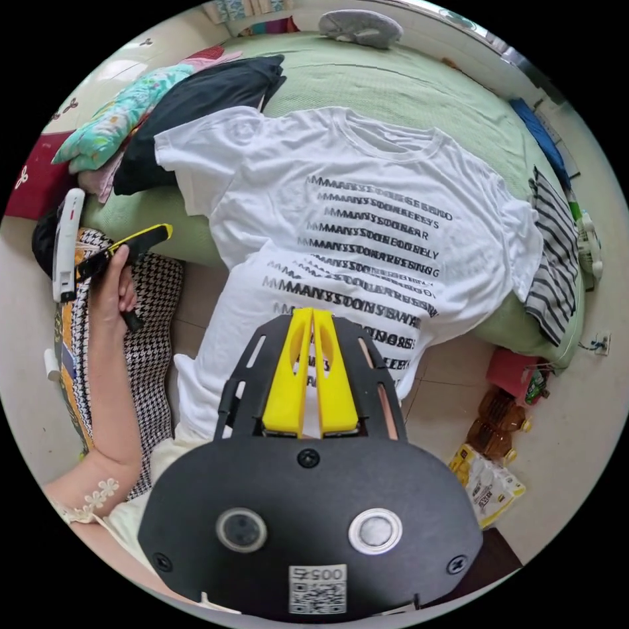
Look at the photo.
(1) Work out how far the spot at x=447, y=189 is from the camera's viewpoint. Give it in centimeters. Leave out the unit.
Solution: 24.0
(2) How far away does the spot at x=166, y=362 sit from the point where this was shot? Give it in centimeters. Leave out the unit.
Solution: 68.7
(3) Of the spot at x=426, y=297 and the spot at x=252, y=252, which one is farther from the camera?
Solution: spot at x=252, y=252
